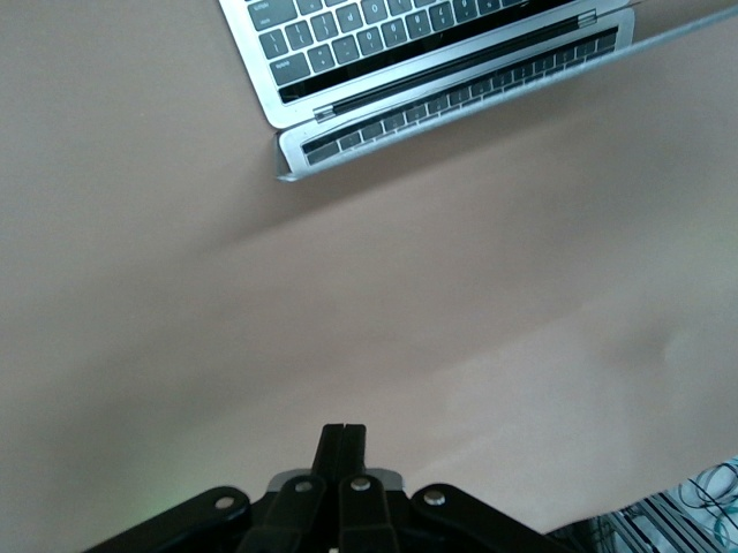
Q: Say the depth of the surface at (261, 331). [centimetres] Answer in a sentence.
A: The camera's distance to the surface at (261, 331) comes out to 38.5cm.
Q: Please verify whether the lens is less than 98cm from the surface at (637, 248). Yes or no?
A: yes
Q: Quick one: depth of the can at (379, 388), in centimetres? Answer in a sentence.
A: This image doesn't seem to have a can in it.
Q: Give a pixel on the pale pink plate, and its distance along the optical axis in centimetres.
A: I can't see the pale pink plate here.
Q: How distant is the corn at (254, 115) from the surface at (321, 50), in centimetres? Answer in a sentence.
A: I can't tell, because I don't see any corn.
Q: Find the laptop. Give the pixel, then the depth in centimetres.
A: (438, 70), 33.3cm
